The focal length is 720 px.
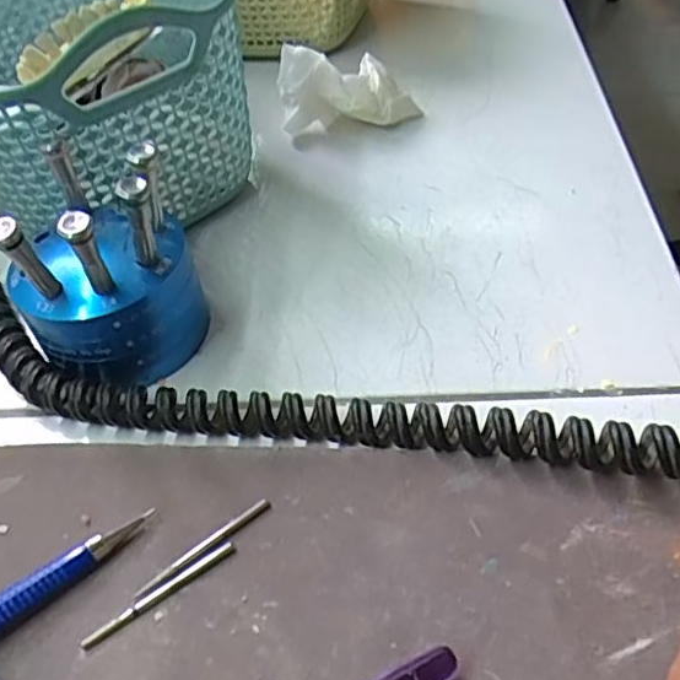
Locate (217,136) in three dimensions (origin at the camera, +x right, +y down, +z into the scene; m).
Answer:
(-0.048, -0.079, 0.281)

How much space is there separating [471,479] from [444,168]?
15.8cm

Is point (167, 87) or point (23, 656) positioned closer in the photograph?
point (23, 656)

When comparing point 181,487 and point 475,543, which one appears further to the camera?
point 181,487

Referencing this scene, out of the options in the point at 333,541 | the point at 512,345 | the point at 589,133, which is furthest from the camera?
the point at 589,133

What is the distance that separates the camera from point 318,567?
0.192m

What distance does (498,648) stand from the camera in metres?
0.173

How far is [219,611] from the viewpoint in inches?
7.34

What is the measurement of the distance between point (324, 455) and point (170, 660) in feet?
0.224

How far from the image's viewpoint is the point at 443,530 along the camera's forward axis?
0.196 m

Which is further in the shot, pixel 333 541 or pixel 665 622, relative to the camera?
pixel 333 541

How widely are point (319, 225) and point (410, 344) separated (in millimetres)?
78

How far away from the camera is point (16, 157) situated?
9.49 inches

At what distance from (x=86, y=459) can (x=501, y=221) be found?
0.584ft

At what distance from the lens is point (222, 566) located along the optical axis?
0.639 ft

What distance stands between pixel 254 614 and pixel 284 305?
11.8 cm

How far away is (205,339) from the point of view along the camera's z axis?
0.851ft

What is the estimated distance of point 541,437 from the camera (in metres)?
0.200

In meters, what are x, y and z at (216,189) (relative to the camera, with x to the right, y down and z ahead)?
(-0.051, -0.062, 0.298)

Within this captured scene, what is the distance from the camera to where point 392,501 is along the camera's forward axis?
0.203 meters

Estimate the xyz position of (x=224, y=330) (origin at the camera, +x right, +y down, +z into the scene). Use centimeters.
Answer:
(-4.2, -0.3, 26.2)

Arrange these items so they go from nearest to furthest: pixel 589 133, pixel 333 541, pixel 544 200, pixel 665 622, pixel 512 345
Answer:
pixel 665 622 < pixel 333 541 < pixel 512 345 < pixel 544 200 < pixel 589 133

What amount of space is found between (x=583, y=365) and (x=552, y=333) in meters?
0.017
